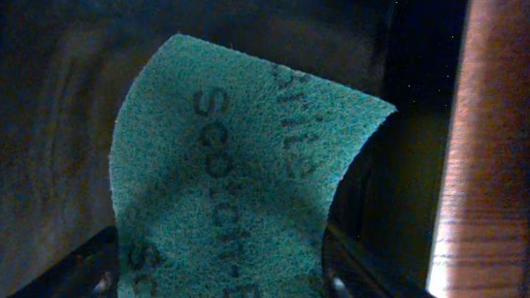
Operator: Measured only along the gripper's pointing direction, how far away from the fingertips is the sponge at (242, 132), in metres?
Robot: About 0.011 metres along the axis.
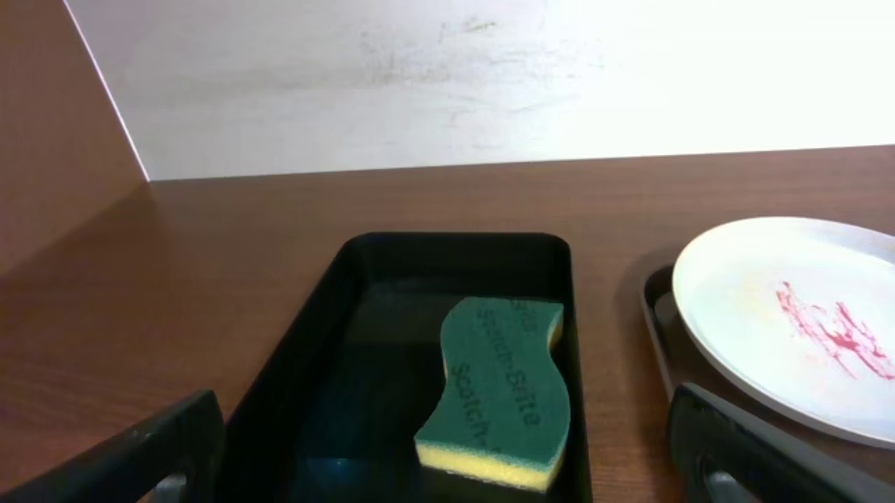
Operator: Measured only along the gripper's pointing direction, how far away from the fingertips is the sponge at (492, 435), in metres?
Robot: About 0.089 metres along the axis.
